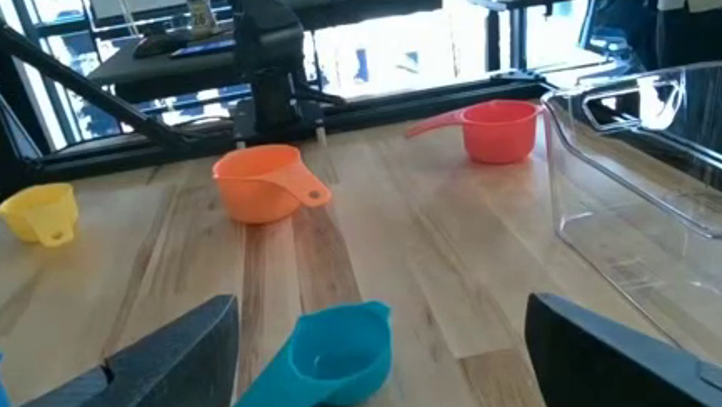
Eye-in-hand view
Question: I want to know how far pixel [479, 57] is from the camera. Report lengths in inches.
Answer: approx. 122.9 in

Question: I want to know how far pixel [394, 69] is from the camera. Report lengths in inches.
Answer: approx. 125.0 in

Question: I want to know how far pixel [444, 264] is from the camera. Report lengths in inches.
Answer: approx. 16.5 in

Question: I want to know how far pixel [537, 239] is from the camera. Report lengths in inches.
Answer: approx. 17.2 in

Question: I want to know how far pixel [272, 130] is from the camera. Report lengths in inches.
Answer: approx. 28.6 in

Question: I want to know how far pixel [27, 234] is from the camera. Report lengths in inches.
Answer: approx. 20.8 in

